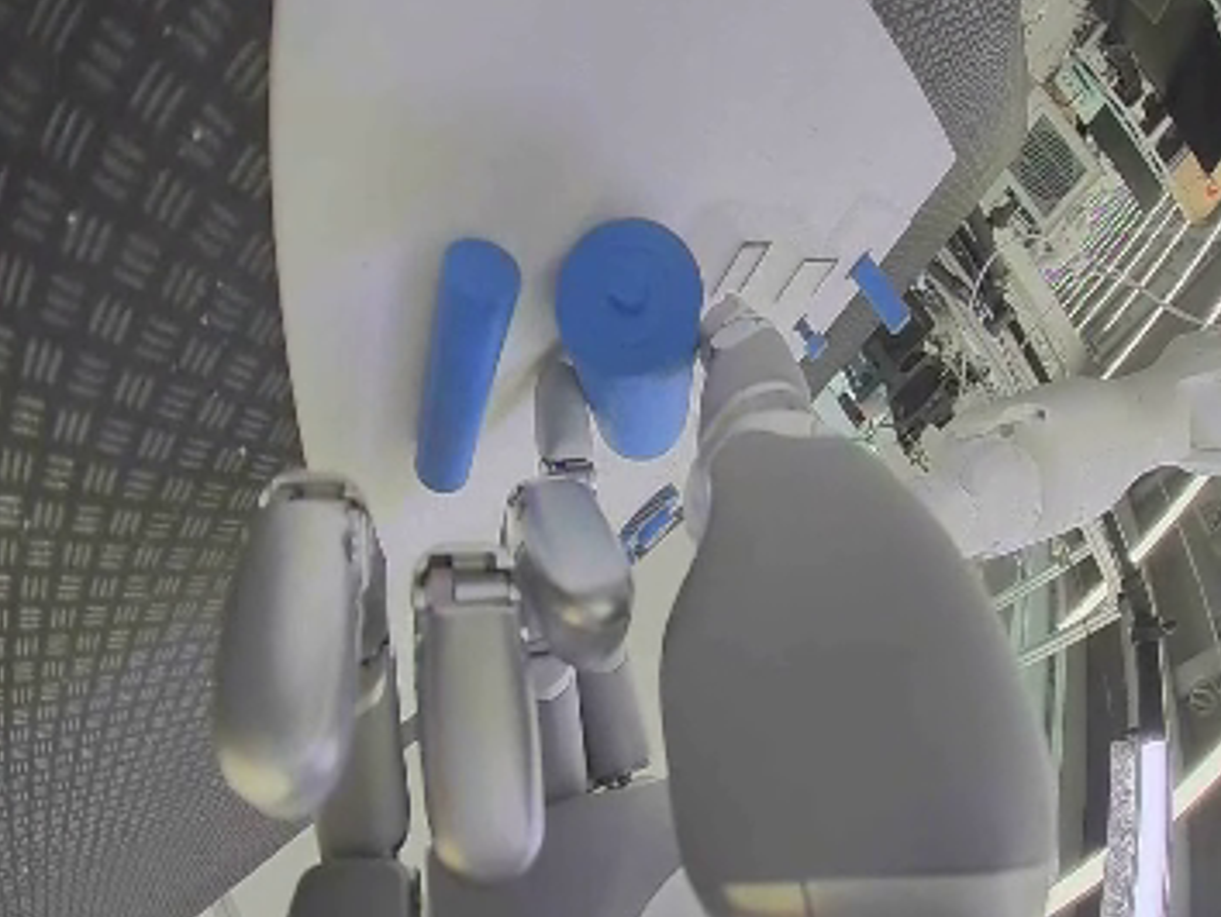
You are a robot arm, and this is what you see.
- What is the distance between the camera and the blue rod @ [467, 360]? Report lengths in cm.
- 8.5 cm
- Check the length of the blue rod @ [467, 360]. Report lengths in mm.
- 52 mm
